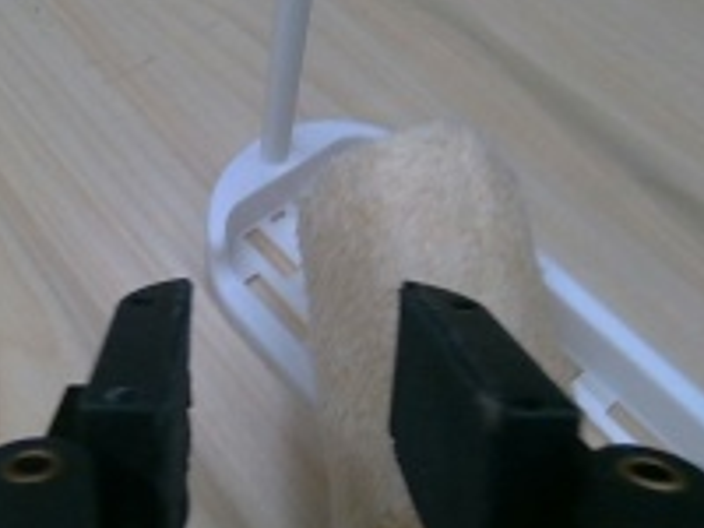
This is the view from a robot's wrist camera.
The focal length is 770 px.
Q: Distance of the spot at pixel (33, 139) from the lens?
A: 209 millimetres
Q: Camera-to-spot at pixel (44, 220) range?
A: 196 millimetres
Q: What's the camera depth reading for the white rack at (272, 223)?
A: 204 millimetres
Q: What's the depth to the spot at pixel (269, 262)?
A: 198 millimetres
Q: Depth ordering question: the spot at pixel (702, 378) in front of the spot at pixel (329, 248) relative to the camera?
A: no
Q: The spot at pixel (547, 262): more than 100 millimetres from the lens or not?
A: yes
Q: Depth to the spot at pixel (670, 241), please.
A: 228 millimetres
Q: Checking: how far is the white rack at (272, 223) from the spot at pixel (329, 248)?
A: 52 millimetres
